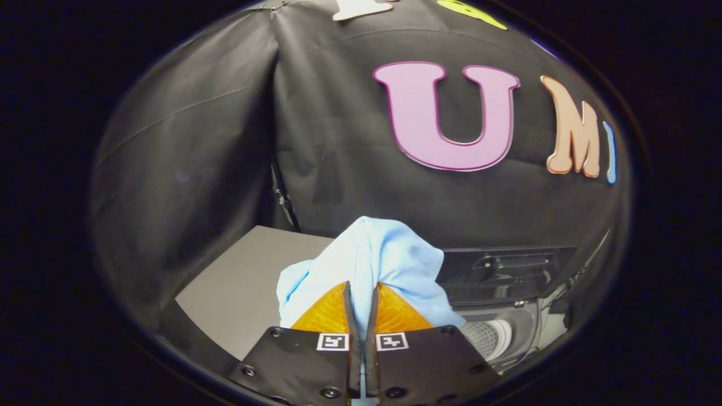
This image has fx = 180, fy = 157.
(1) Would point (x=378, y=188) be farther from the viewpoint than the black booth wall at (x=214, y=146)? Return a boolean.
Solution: True
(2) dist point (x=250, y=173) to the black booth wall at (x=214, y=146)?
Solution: 141 mm
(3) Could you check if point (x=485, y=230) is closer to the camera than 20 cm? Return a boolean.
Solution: False
